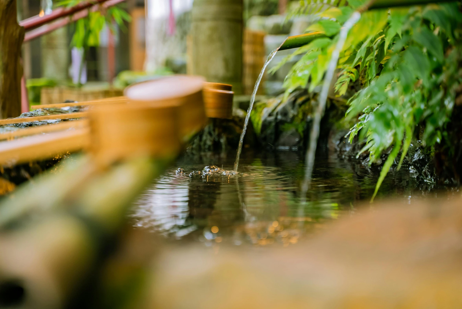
What distance is the small wooden cup at column 218, row 103 from the camera at?
1006 mm
How much distance separates the camera from the green bamboo pipe at column 300, row 40?
1017 mm
how far the small wooden cup at column 218, row 103 from the green bamboo pipe at column 300, row 40
189 mm
